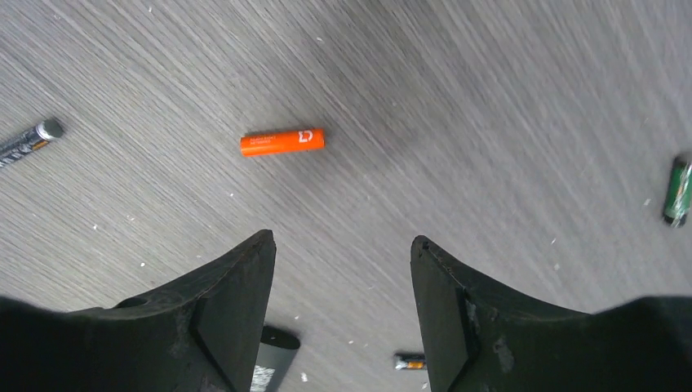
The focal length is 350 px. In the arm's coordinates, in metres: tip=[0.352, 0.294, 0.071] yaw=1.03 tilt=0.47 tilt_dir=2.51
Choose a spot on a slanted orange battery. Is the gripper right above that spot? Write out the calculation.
Slanted orange battery: at (296, 140)
Spot straight below the gripper: (338, 187)
Offset right in the picture ≈ -0.021 m
Offset up in the picture ≈ 0.029 m
Picture right, in the arm's axes = (cos(yaw), sin(yaw)) = (cos(1.03), sin(1.03)) = (0.515, 0.857)
Picture up, in the arm's axes = (-sin(yaw), cos(yaw)) = (-0.857, 0.515)
Move = offset right × picture right + offset up × picture up = -0.021 × (0.515, 0.857) + 0.029 × (-0.857, 0.515) = (-0.036, -0.003) m
New position = tip + move = (0.352, 0.294) + (-0.036, -0.003) = (0.316, 0.291) m
Distance to move = √((-0.036)² + (-0.003)²) = 0.036 m
Lined up (within 0.02 m)? 0.036 ≥ 0.02, so no
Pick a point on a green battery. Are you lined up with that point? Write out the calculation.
Green battery: at (676, 207)
Spot straight below the gripper: (338, 187)
Offset right in the picture ≈ 0.199 m
Offset up in the picture ≈ -0.013 m
Picture right, in the arm's axes = (cos(yaw), sin(yaw)) = (cos(1.03), sin(1.03)) = (0.515, 0.857)
Picture up, in the arm's axes = (-sin(yaw), cos(yaw)) = (-0.857, 0.515)
Move = offset right × picture right + offset up × picture up = 0.199 × (0.515, 0.857) + (-0.013) × (-0.857, 0.515) = (0.114, 0.164) m
New position = tip + move = (0.352, 0.294) + (0.114, 0.164) = (0.466, 0.458) m
Distance to move = √(0.114² + 0.164²) = 0.200 m
Lined up (within 0.02 m)? 0.200 ≥ 0.02, so no
